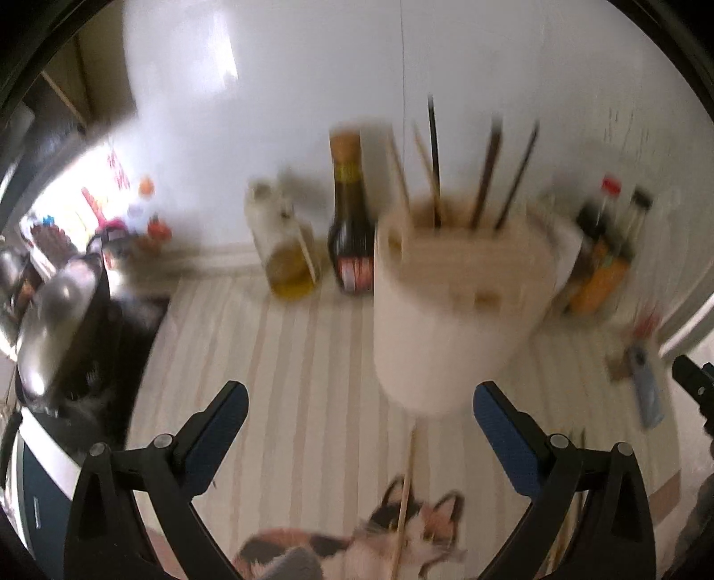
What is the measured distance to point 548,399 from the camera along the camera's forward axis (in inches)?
11.96

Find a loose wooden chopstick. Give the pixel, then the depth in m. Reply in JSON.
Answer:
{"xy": [404, 504], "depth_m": 0.250}

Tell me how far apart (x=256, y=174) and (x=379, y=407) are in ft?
1.141

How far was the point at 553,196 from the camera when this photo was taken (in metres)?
0.316

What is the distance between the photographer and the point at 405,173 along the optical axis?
32.9cm

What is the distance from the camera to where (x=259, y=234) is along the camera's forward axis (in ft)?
1.058

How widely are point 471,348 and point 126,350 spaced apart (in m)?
0.557

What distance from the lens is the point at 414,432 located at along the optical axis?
30.2 centimetres

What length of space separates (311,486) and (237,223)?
0.395 metres

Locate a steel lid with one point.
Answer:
[62, 321]

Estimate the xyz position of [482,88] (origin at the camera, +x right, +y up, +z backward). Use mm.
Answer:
(139, 247, -218)

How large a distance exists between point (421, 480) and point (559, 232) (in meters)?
0.314

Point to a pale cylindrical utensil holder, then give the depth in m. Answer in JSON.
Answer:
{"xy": [459, 312], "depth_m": 0.158}

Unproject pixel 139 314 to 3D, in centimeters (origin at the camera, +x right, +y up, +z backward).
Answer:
(-44.7, -1.7, -42.8)

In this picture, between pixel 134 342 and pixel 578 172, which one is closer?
pixel 578 172

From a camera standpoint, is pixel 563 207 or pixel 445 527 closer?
pixel 445 527

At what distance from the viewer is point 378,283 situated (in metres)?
0.198

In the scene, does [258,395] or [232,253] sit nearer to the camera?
[258,395]

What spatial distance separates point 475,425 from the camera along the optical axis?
29.8 centimetres

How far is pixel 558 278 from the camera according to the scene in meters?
0.258

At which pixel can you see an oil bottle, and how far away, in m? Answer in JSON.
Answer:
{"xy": [285, 246], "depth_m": 0.346}

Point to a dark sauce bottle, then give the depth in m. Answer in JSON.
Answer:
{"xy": [350, 222], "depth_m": 0.322}
